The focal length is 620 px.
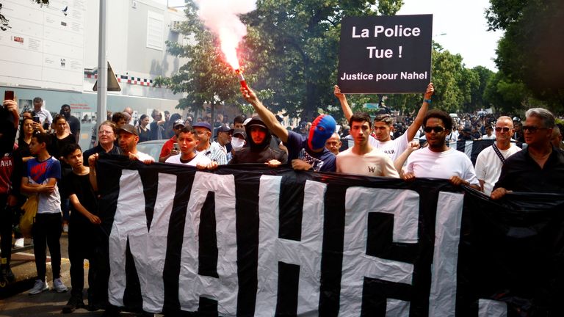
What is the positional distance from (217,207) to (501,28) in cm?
3068

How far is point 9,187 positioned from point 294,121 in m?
36.7

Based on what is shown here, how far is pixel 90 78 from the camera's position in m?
18.3

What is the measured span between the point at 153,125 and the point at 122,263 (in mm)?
10900

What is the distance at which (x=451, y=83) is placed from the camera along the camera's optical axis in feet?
254

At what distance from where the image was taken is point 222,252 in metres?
5.29

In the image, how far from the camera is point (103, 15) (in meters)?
11.0

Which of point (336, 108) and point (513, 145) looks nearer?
point (513, 145)

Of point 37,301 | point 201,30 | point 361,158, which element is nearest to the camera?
point 361,158

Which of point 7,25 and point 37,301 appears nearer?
point 37,301

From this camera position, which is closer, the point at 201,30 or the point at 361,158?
the point at 361,158

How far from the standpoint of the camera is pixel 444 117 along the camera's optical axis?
508 centimetres

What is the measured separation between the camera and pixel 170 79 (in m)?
22.3

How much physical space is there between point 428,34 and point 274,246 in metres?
3.91

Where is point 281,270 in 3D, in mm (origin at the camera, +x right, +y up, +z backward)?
(-3, -917, -5043)

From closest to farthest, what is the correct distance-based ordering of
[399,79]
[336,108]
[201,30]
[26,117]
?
1. [399,79]
2. [26,117]
3. [201,30]
4. [336,108]

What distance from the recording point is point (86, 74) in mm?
18312

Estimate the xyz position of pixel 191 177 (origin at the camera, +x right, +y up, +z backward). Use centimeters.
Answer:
(-82, -17, -555)

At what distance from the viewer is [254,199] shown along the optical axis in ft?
17.2

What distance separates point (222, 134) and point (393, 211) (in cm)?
495

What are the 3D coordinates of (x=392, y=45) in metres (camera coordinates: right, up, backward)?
(1.39, 1.42, -7.75)

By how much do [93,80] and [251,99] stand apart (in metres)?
14.5

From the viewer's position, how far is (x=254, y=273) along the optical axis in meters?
5.13
